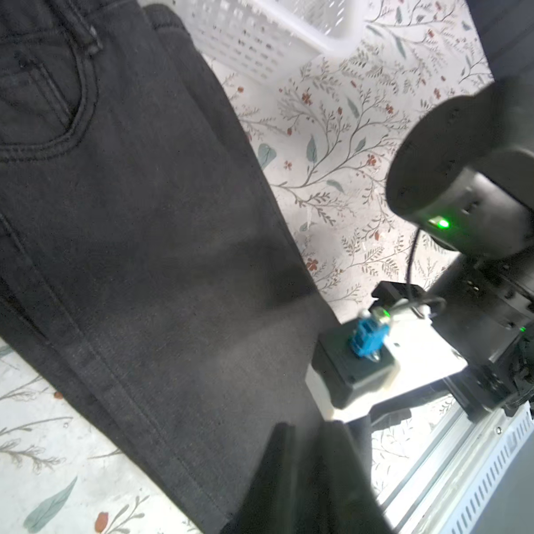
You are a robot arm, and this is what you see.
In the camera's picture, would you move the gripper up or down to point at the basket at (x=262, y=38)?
up
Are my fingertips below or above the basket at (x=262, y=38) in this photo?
below
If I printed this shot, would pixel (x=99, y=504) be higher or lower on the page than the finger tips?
lower
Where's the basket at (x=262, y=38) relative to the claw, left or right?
left
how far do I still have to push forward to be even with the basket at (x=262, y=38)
9.1 inches
